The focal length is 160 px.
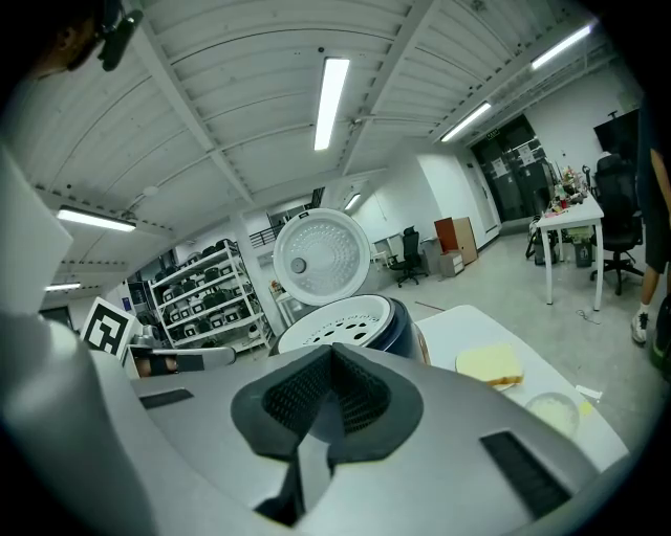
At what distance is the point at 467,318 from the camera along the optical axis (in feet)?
1.334

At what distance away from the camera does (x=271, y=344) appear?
2494 millimetres

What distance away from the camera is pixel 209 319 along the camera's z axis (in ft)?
7.981

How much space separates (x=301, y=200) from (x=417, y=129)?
11.782 feet

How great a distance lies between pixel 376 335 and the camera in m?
0.205

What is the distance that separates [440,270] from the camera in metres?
2.607

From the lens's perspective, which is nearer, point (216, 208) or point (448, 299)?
point (448, 299)

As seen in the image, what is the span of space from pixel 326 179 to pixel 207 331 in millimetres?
3903

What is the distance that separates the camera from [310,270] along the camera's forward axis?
0.435 meters

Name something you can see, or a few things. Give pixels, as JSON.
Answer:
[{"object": "tray", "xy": [347, 315]}]

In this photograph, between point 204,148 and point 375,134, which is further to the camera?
point 375,134

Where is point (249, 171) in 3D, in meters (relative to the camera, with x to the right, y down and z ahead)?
(-1.385, -1.556, 2.208)

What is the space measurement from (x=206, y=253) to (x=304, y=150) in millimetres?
2528

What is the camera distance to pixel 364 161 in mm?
3106

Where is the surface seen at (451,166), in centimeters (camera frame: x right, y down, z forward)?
(263.9, -220.0, 270.8)

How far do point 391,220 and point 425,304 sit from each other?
2647mm

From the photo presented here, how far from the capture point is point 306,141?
81.48 inches

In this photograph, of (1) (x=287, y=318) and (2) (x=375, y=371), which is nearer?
(2) (x=375, y=371)
